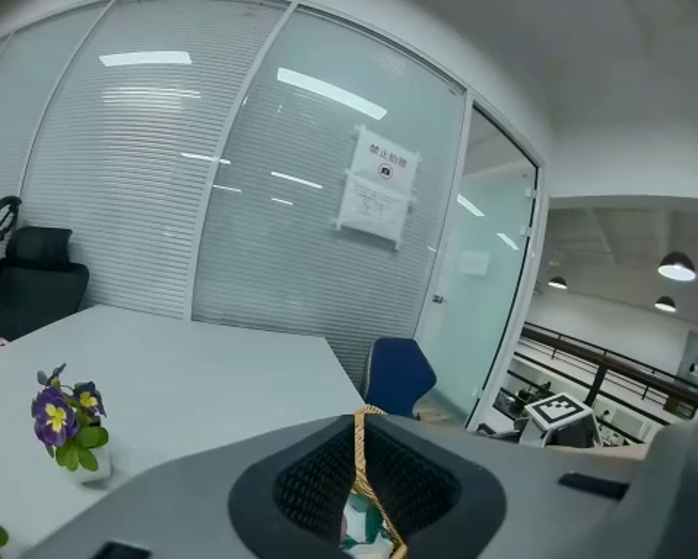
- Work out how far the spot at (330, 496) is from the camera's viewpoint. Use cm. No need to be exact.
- 7 centimetres
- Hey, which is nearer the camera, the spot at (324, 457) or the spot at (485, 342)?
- The spot at (324, 457)
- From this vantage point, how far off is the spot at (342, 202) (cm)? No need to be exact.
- 95 centimetres
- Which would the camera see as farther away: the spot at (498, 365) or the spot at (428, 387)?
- The spot at (498, 365)
